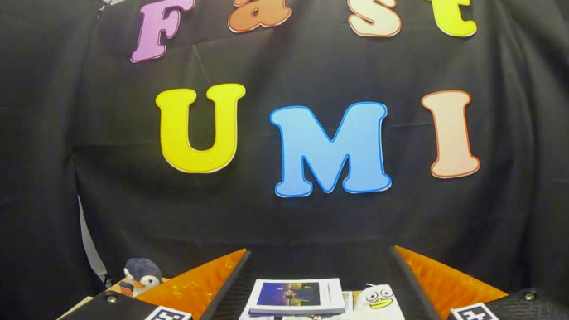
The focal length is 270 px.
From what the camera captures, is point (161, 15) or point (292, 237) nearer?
point (292, 237)

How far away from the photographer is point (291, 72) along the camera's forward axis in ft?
2.79

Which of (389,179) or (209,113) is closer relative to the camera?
(389,179)

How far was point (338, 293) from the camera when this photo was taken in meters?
0.61

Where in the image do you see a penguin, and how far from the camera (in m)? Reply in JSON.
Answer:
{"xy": [139, 276], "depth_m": 0.567}

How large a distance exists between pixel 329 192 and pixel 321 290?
0.34 meters

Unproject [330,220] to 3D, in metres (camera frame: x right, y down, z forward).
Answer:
(0.139, 0.221, 0.830)

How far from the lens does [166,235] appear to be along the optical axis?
940 mm

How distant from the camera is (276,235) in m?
0.86

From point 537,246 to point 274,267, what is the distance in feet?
2.99

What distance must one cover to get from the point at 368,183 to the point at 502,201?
50.1cm

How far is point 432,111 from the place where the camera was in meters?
0.76

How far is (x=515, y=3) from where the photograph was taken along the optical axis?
1.931ft

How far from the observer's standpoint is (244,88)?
0.88 meters

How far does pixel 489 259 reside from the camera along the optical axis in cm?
70.2

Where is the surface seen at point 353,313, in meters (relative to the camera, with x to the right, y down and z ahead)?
(0.139, 0.403, 0.510)

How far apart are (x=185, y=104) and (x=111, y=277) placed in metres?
1.04

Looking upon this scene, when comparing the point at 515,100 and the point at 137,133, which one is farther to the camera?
the point at 137,133
